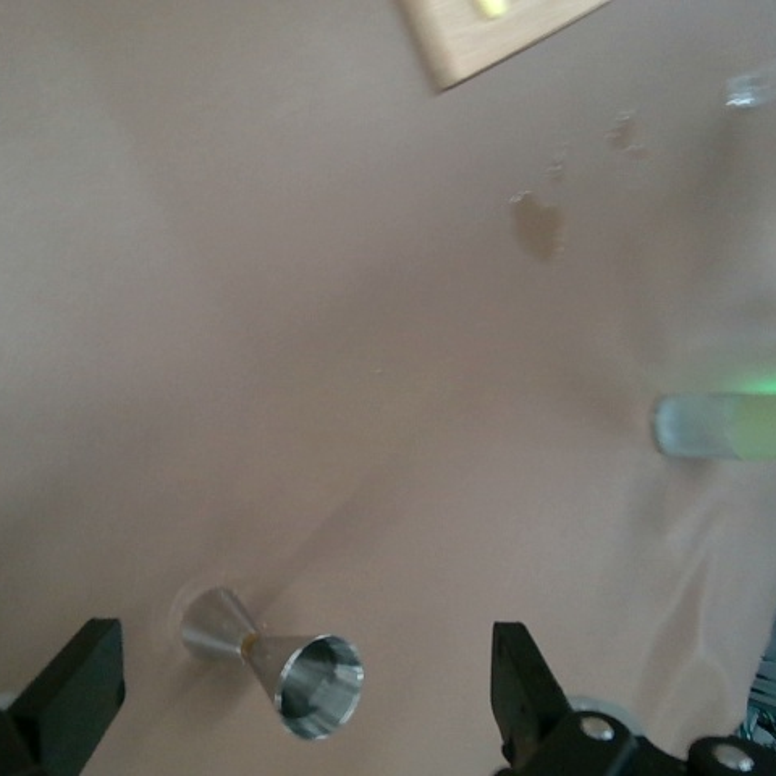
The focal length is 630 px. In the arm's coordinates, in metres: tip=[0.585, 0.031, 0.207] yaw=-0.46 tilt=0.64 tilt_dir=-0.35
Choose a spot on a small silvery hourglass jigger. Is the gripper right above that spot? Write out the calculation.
Small silvery hourglass jigger: at (309, 674)
Going straight down, the gripper lands at: (94, 506)
Gap right in the image ≈ 0.093 m
Gap up in the image ≈ -0.095 m
Image right, in the arm's axes = (cos(yaw), sin(yaw)) = (cos(-0.46), sin(-0.46)) = (0.896, -0.444)
Image up, in the arm's axes = (-sin(yaw), cos(yaw)) = (0.444, 0.896)
Move = gap right × image right + gap up × image up = 0.093 × (0.896, -0.444) + (-0.095) × (0.444, 0.896) = (0.041, -0.126) m
New position = tip + move = (0.585, 0.031) + (0.041, -0.126) = (0.626, -0.095) m
Distance to move = √(0.041² + (-0.126)²) = 0.133 m
Lined up (within 0.02 m)? 0.133 ≥ 0.02, so no
